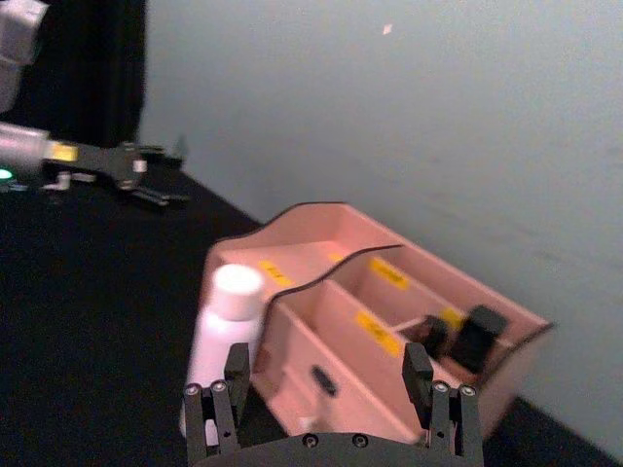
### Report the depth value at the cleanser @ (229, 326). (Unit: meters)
0.257 m

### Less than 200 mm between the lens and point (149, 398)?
no

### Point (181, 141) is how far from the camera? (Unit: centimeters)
90.6 cm

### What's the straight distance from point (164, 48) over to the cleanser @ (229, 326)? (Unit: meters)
0.873 m

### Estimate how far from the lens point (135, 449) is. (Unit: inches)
11.2 in

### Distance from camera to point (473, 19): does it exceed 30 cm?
yes

